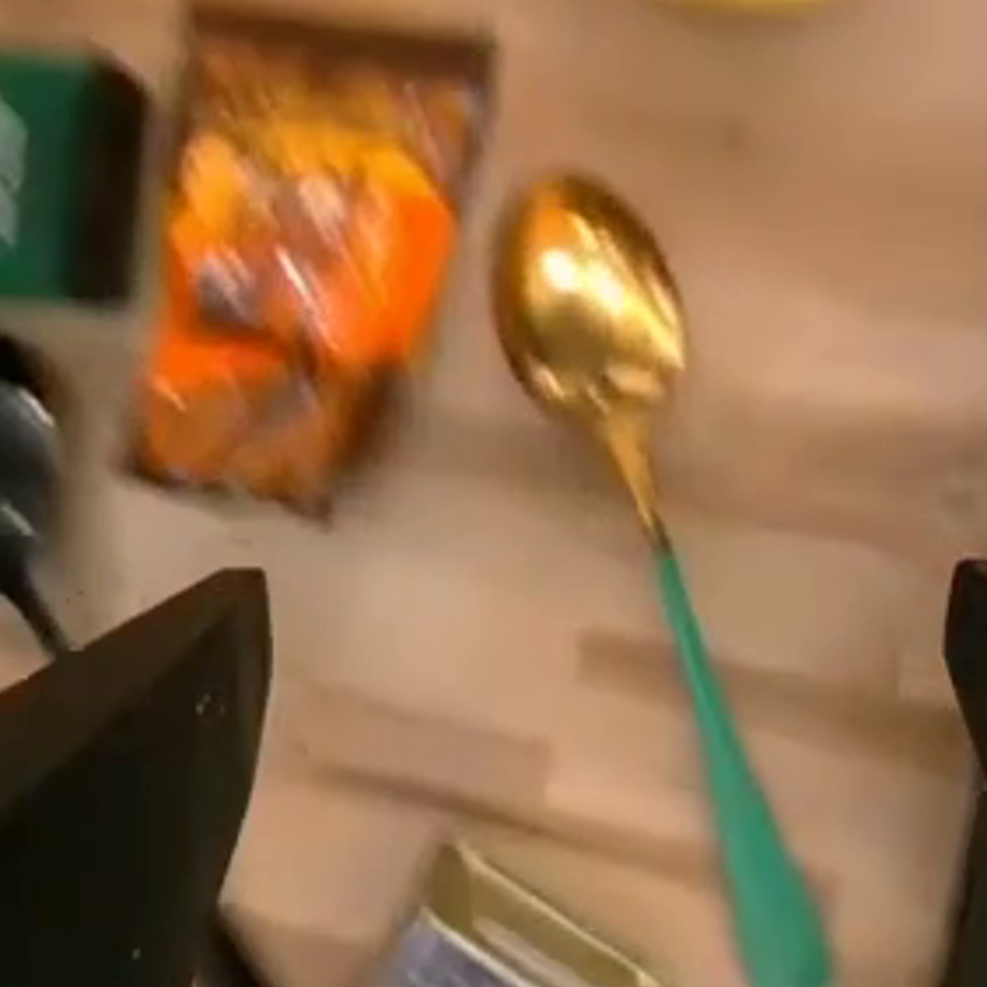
**Question:** With 12 o'clock as straight ahead, which is closer to the direction of the orange-brown packet located at (288, 253) for a viewer at the camera looking where it looks: 3 o'clock or 9 o'clock?
**Answer:** 9 o'clock

**Question:** Measuring sideways from the orange-brown packet located at (288, 253), which edge of the frame, right or left, could a ruler reach only in the longest distance?
**Answer:** Right

